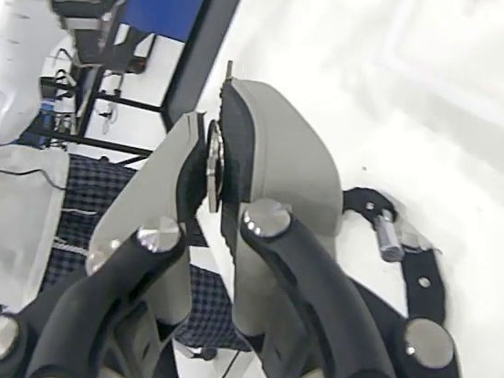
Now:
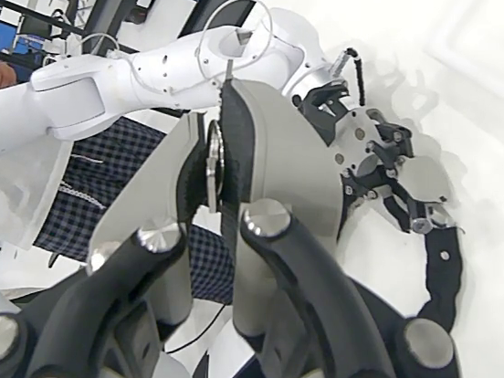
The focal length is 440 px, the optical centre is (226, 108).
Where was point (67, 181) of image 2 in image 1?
[61, 236]
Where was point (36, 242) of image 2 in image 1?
hidden
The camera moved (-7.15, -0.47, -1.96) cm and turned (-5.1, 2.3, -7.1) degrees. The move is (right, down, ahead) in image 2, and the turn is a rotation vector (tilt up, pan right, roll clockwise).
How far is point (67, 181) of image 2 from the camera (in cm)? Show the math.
Same point in image 1: (61, 236)
Lens distortion: small
Without the rotation = (61, 236) rotated by (5.1, -2.3, 7.1) degrees = (32, 174)
Parallax in x = 32 - 67 = -35 px
Pixels from centre = 32 - 226 = -194 px
Depth = (focal length × move right - pixels from centre × move ahead) / parallax = (440 × (-7.15) - (-194) × (-1.96)) / (-35) = (-3146 - 380.24) / (-35) = -3526.24 / (-35) = 100.7 cm
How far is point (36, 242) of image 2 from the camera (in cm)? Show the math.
Same point in image 1: hidden, so can't triangulate
Depth ≈ 95.5 cm
